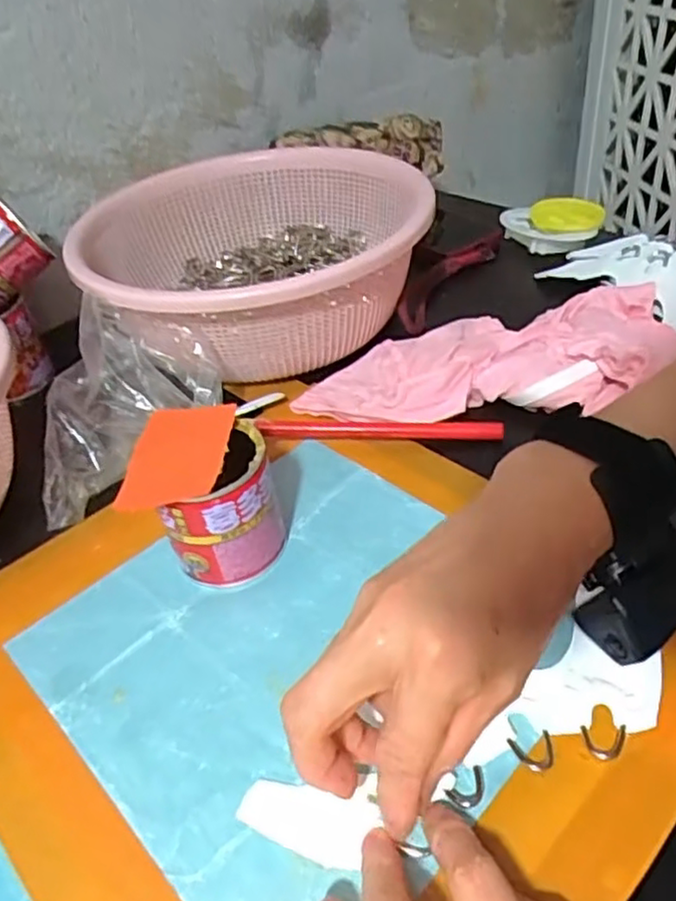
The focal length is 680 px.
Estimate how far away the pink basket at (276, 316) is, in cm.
56.3
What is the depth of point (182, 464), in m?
0.357
